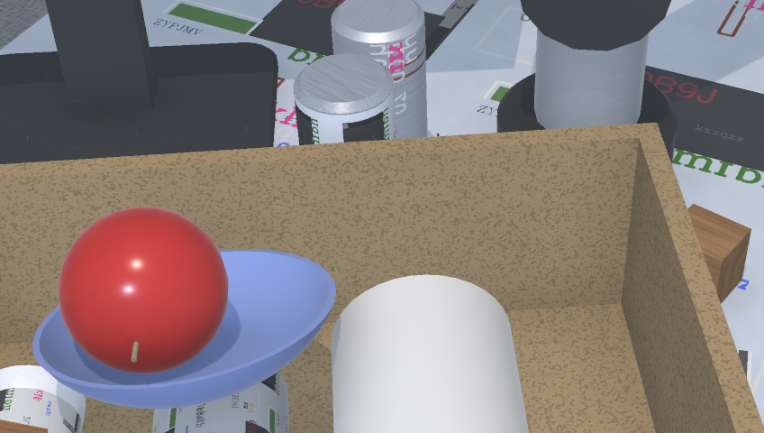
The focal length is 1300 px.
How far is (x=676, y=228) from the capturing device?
605mm

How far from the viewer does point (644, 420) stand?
669 mm

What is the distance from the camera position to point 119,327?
0.568 m

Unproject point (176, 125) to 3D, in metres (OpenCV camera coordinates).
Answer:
(-0.137, -0.060, 0.871)

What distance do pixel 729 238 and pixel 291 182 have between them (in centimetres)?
24.5

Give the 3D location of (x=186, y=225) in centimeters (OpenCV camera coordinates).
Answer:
(-8.8, 0.4, 58.9)

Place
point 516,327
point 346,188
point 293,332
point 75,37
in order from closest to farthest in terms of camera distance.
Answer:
point 293,332 → point 346,188 → point 516,327 → point 75,37

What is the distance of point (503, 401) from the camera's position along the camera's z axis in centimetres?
56.5

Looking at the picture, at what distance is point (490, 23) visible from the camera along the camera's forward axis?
0.968 meters

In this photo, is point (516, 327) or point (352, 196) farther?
point (516, 327)

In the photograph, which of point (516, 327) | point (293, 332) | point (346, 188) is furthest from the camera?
point (516, 327)

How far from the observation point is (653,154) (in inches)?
25.47

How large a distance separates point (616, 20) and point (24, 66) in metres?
0.439

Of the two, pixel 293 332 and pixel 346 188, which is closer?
pixel 293 332

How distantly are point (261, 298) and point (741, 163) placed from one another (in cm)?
34.9

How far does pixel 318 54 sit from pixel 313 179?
0.978 feet

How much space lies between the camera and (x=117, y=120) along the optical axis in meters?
0.878

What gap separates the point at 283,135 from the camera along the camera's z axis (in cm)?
87.4

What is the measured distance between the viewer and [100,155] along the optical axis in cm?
85.0

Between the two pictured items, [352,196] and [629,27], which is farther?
[629,27]

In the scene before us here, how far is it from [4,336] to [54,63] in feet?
0.895

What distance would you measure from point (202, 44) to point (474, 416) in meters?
0.480

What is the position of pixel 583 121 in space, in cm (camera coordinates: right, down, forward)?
(12.2, -5.7, 78.8)
